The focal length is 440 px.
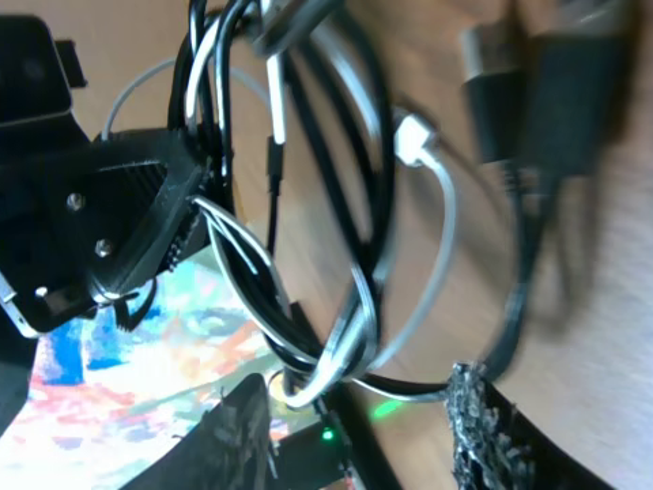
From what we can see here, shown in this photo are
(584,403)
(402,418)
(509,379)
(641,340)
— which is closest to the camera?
(641,340)

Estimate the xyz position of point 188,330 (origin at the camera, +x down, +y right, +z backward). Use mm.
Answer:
(217, -351, -1146)

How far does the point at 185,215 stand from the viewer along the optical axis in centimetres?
19.1

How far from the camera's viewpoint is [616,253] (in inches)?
3.71

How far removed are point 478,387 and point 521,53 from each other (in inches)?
3.01

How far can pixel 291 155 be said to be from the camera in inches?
13.76

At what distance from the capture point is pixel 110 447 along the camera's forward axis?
51.23 inches

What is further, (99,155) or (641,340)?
(99,155)

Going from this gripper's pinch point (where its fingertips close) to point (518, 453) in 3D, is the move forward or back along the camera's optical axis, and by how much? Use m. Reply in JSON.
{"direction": "back", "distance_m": 0.037}

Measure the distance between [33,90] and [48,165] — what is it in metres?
0.050

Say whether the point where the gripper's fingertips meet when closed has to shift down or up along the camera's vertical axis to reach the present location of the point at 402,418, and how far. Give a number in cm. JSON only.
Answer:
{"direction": "down", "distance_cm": 8.8}

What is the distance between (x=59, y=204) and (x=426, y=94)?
151 millimetres

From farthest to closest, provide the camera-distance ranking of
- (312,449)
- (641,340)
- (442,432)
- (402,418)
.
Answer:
(312,449), (402,418), (442,432), (641,340)

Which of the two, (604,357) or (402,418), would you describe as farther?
(402,418)

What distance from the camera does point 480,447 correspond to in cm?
7.0

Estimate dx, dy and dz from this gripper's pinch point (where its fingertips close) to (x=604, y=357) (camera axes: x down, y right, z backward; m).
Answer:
(-0.006, 0.066, -0.013)

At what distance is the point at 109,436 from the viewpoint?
1272 millimetres

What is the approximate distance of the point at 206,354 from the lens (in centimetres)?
122.2

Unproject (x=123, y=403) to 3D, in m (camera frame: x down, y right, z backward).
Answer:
(0.428, -0.547, -1.214)

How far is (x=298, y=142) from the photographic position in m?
0.317

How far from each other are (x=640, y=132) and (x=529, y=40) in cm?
3.3

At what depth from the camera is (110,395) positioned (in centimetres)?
117.3

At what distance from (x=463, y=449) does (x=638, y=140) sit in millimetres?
68

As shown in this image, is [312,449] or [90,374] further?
[90,374]

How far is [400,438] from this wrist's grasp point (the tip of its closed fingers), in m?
0.268

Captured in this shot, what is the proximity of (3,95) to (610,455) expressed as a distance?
261 mm

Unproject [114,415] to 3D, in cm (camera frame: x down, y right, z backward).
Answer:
(46.6, -57.6, -122.9)
